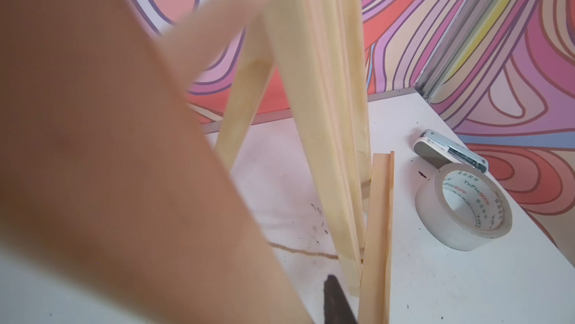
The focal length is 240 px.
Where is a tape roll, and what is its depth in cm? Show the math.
Location: (463, 207)
Opposite edges: (435, 237), (492, 182)
Size in pixels = √((492 - 435)² + (237 - 182)²) = 79 px
Actual size ≈ 10.7 cm
Distance from the camera = focal length × actual size / size in pixels = 240 × 10.7 / 79 = 32.5 cm
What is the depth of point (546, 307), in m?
0.280
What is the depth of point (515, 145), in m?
0.393
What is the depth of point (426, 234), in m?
0.313
